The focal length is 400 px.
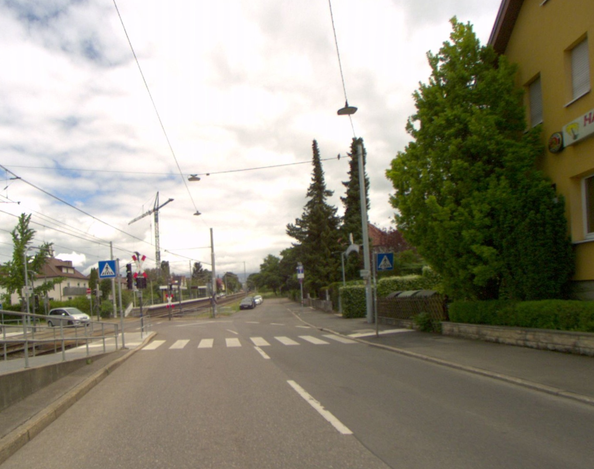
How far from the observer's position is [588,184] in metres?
12.1

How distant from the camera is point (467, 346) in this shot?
12.3m

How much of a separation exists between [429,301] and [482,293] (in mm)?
1645

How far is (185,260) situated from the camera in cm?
4268

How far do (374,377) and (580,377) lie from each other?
3.31 meters

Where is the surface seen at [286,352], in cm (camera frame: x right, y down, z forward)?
(-39, 361, 1228)

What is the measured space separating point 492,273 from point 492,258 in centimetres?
41

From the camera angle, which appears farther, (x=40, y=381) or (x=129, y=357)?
(x=129, y=357)

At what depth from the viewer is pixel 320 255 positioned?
38.6m

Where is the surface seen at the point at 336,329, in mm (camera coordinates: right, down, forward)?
(1654, 4391, 19112)

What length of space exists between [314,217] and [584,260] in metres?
28.8

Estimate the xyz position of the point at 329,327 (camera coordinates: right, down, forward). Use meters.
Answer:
(1.39, 4.63, 20.36)

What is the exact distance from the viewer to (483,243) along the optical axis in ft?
41.1

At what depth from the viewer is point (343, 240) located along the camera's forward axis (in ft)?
127

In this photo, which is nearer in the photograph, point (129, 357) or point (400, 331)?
point (129, 357)

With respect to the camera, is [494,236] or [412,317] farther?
[412,317]

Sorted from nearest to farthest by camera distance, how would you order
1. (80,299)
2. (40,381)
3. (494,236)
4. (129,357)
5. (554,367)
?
(40,381) < (554,367) < (129,357) < (494,236) < (80,299)

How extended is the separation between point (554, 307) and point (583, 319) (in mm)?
832

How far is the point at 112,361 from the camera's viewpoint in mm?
9868

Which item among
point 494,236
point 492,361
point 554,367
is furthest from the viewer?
point 494,236

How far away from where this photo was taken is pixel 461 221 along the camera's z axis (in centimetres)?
1280

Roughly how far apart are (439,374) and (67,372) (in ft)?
25.1

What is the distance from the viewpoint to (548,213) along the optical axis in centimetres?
1169
